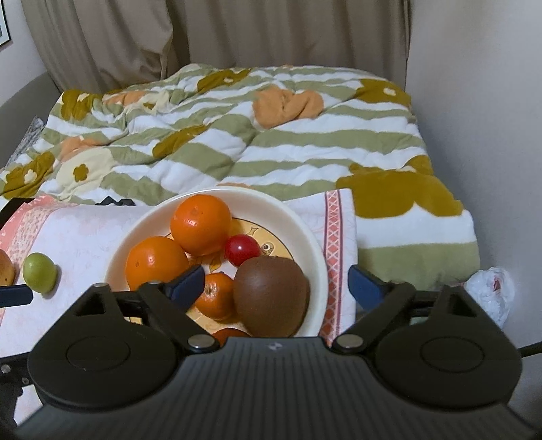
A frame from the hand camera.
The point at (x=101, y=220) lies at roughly 0.288 m from the camera.
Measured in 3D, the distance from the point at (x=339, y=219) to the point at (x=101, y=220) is 0.304 m.
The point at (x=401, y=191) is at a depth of 0.365 m.
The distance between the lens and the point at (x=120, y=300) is 0.078 m.
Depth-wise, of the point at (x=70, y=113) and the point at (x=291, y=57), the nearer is the point at (x=70, y=113).
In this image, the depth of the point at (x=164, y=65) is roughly 1.068 m.
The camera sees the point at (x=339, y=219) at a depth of 0.252 m.
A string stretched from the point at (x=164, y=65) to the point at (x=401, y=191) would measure 1.259 m.
